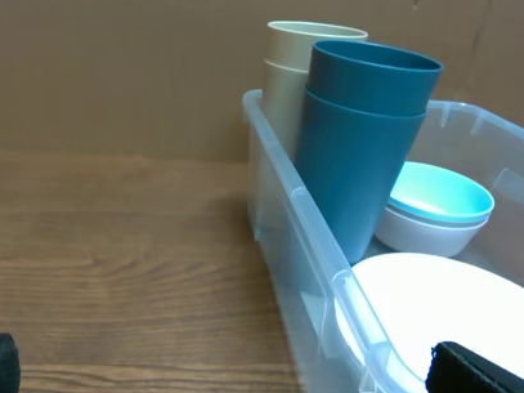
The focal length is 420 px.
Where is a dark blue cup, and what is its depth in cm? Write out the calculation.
Pixel: (375, 77)
Endpoints: (311, 65), (432, 90)
Size in the image = √((432 − 311)² + (90 − 65)²) = 124 px
True size ≈ 8.1 cm
Distance from the camera = focal length × true size ÷ size in the image = 420 × 8.1 ÷ 124 = 27.4 cm
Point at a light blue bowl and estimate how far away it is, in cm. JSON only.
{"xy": [435, 193], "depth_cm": 46.7}
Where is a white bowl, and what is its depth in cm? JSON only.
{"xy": [412, 236], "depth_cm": 40.4}
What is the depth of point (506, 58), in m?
0.575
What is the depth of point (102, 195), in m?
0.500
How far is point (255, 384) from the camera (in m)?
0.288
